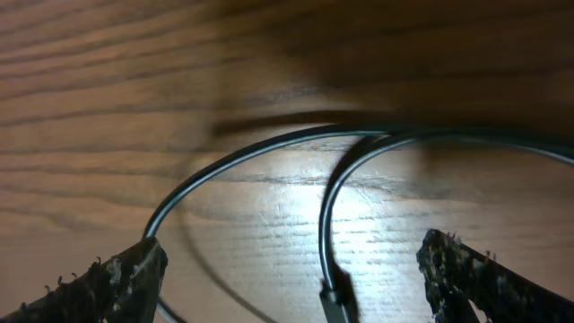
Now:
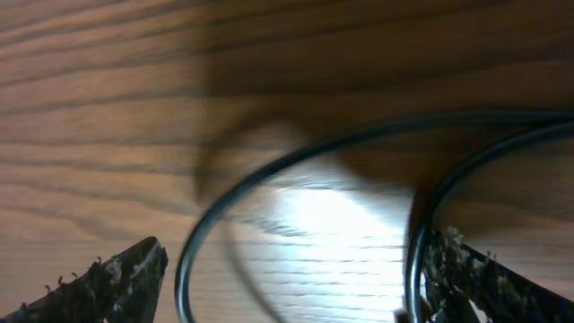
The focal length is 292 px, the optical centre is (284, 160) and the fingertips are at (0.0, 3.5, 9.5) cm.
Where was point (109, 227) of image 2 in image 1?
[77, 221]
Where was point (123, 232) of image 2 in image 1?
[89, 224]
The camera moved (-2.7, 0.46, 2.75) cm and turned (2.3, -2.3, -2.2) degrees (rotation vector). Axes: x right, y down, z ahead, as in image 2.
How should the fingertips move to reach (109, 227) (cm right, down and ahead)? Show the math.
Same point in image 1: (77, 221)
Lens distortion: small
Corrected for the turn = (77, 221) rotated by (-2.3, 2.3, 2.2) degrees = (90, 224)
Disparity in x = 90 - 109 = -19 px
Pixels from centre = 90 - 284 = -194 px
Depth = (focal length · move right - pixels from centre · move ahead) / disparity = (292 · (-2.7) - (-194) · 2.75) / (-19) = (-788.4 - (-533.5)) / (-19) = -254.9 / (-19) = 13.4 cm
Right of the camera = (x - centre x) · depth / focal length = (109 - 284) · 13.4 / 292 = -8.0 cm
Down from the camera = (y - centre y) · depth / focal length = (227 - 160) · 13.4 / 292 = 3.1 cm
Offset = (right, down, depth) - fingertips = (-8.0, 3.1, 13.4) - (0.0, 3.5, 9.5) = (-8.0, -0.4, 3.9) cm
Would closing now pinch that exact spot? no
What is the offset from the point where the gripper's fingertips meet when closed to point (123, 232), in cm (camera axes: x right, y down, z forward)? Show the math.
Same point in image 1: (89, 224)
Lens distortion: small
Corrected for the turn = (89, 224) rotated by (-2.3, 2.3, 2.2) degrees = (101, 227)
Disparity in x = 101 - 123 = -22 px
Pixels from centre = 101 - 284 = -183 px
Depth = (focal length · move right - pixels from centre · move ahead) / disparity = (292 · (-2.7) - (-183) · 2.75) / (-22) = (-788.4 - (-503.25)) / (-22) = -285.15 / (-22) = 13.0 cm
Right of the camera = (x - centre x) · depth / focal length = (123 - 284) · 13.0 / 292 = -7.2 cm
Down from the camera = (y - centre y) · depth / focal length = (232 - 160) · 13.0 / 292 = 3.2 cm
Offset = (right, down, depth) - fingertips = (-7.2, 3.2, 13.0) - (0.0, 3.5, 9.5) = (-7.2, -0.3, 3.5) cm
Would closing now pinch that exact spot? no
